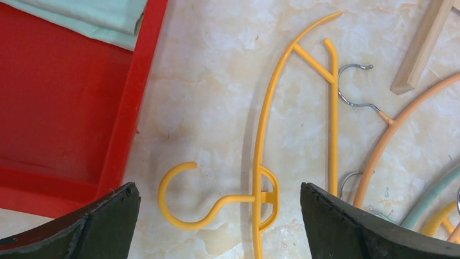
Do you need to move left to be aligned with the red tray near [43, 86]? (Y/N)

Y

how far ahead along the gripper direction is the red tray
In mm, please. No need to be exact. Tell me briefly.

Close to 129 mm.

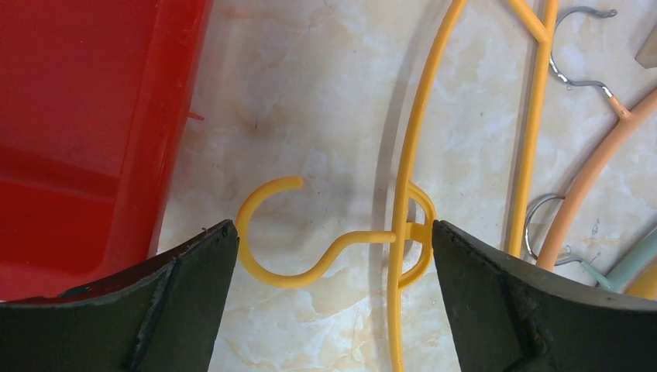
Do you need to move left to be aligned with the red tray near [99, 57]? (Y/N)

Y

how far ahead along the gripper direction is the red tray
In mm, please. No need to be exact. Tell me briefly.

Close to 78 mm.

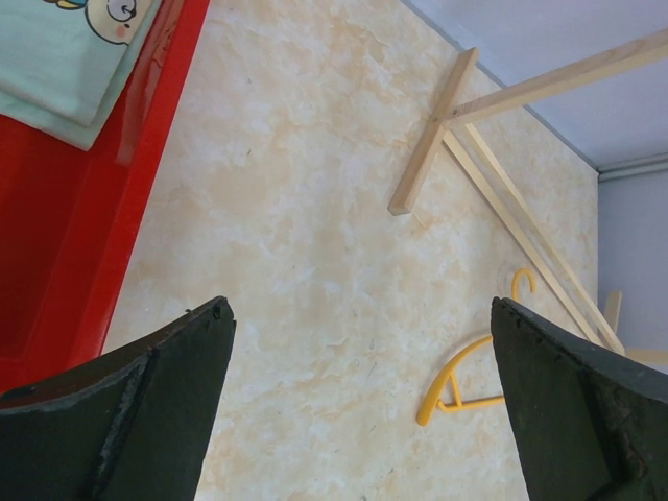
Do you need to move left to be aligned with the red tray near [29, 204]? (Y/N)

Y

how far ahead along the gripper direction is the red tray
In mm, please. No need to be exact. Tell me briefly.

Close to 107 mm.

